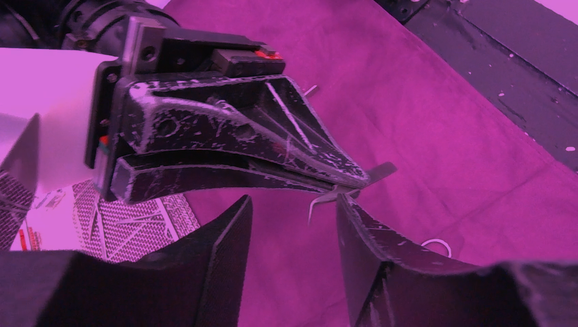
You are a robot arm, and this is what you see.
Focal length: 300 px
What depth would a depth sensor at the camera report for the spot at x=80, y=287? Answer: 32 millimeters
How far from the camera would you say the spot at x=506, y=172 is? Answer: 285 millimeters
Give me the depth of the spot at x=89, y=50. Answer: 135 millimeters
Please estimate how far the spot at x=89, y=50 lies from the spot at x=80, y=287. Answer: 142 millimeters
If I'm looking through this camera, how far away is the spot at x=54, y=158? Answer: 112 millimeters
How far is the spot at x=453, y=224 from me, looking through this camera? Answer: 294 millimeters
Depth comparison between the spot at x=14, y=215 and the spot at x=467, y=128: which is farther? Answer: The spot at x=467, y=128
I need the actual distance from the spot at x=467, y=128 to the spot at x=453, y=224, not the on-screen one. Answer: 103 millimeters
